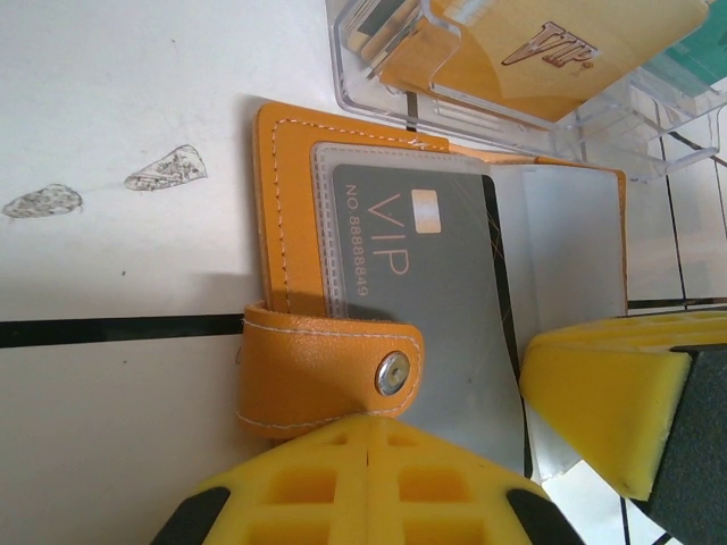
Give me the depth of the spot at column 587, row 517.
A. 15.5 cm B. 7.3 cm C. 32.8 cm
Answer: A.
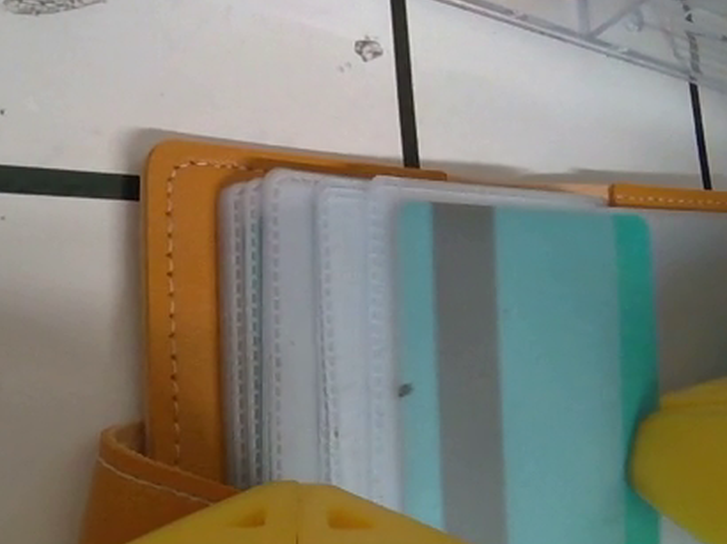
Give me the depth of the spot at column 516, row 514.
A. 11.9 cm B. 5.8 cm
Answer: A.
